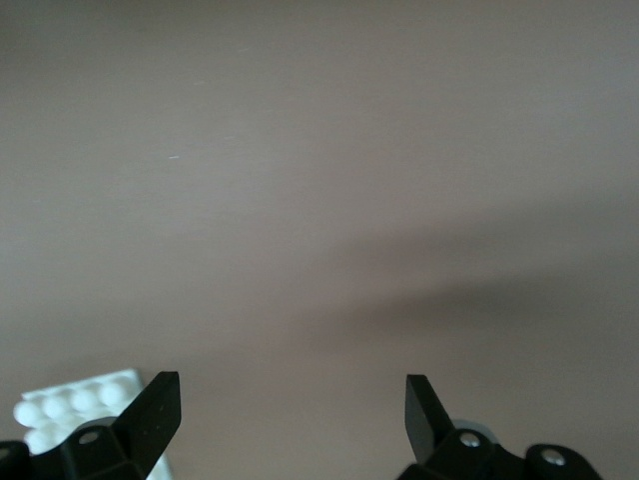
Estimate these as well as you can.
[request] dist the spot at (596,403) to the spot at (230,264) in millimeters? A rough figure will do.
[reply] 370mm
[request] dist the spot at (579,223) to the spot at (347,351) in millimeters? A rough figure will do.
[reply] 241mm
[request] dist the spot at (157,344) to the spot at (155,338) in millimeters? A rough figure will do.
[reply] 7mm
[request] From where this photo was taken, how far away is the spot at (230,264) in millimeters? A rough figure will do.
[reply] 378mm
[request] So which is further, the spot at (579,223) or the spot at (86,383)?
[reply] the spot at (86,383)
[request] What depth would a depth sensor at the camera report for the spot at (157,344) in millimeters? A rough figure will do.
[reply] 393mm
